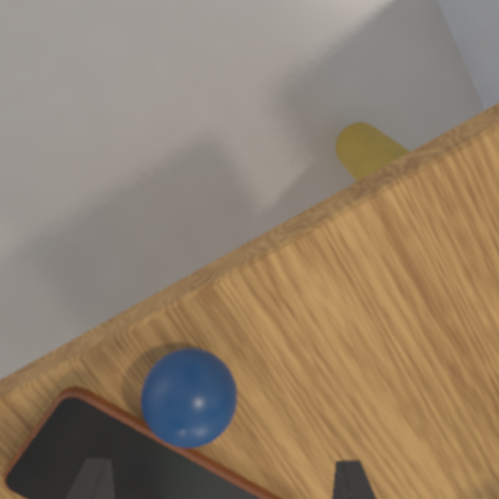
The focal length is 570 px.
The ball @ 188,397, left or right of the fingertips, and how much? Left 2.0 cm
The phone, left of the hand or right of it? Left
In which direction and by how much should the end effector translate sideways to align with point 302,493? Right 3.7 cm
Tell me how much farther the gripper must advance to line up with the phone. Roughly 13.9 cm
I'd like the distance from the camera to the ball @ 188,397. Roughly 24.7 cm
